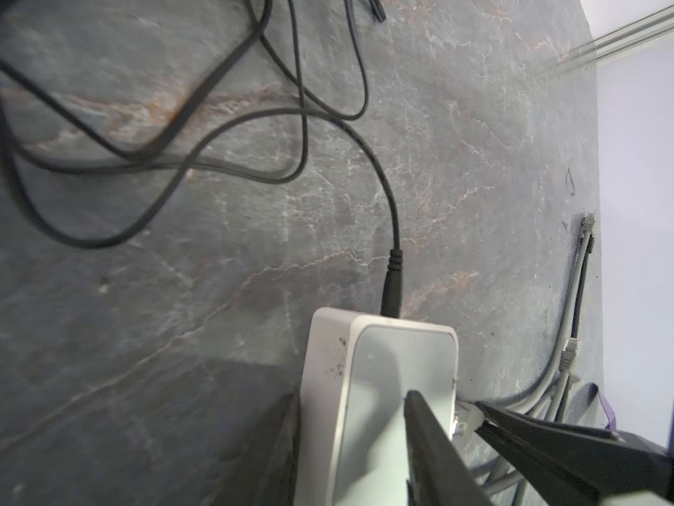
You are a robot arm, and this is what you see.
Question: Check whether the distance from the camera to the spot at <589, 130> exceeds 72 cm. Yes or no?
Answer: No

